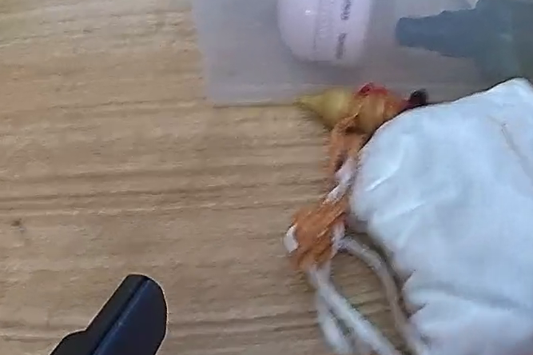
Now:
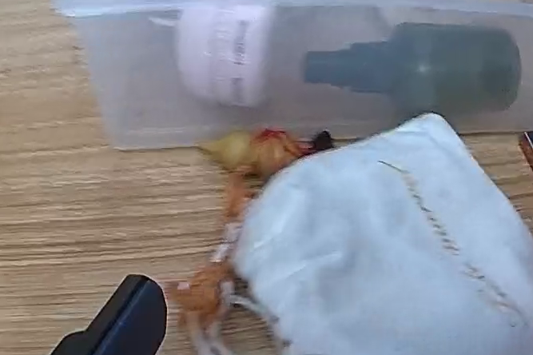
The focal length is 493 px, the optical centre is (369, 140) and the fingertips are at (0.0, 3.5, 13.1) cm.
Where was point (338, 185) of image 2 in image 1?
[445, 133]
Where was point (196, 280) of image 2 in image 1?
[308, 221]
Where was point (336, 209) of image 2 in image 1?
[446, 154]
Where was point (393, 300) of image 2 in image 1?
[506, 234]
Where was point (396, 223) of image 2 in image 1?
[501, 169]
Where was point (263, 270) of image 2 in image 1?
[381, 207]
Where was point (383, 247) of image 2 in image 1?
[492, 188]
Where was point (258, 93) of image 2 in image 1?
[359, 52]
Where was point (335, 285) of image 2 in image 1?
[451, 220]
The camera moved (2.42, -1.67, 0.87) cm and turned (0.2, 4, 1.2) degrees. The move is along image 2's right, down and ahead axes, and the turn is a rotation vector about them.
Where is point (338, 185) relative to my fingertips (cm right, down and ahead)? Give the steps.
In image 1: (445, 133)
Lens distortion: small
With the camera's turn undone = (445, 133) rotated by (-0.2, -4, -1.2) degrees = (410, 134)
Disparity in x = 410 − 338 = 72 px
Pixels from centre = 410 − 369 = 41 px
Depth = (focal length × move right − pixels from centre × move ahead) ÷ disparity = (493 × 2.42 − 41 × 0.87) ÷ 72 = (1193.06 − 35.67) ÷ 72 = 1157.39 ÷ 72 = 16.1 cm
Right of the camera = (x − centre x) × depth ÷ focal length = (338 − 369) × 16.1 ÷ 493 = -1.0 cm
Down from the camera = (y − centre y) × depth ÷ focal length = (185 − 140) × 16.1 ÷ 493 = 1.5 cm
Offset = (right, down, depth) − fingertips = (-1.0, 1.5, 16.1) − (0.0, 3.5, 13.1) = (-1.0, -2.0, 3.0) cm
Would closing now pinch that exact spot? no
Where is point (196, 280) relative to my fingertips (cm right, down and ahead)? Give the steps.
In image 1: (308, 221)
Lens distortion: too large to triangulate
Depth ≈ 14.9 cm
Right of the camera ≈ -5.7 cm
Down from the camera ≈ 4.6 cm
Offset = (right, down, depth) − fingertips = (-5.7, 4.6, 14.9) − (0.0, 3.5, 13.1) = (-5.7, 1.1, 1.8) cm
Would closing now pinch that exact spot? no
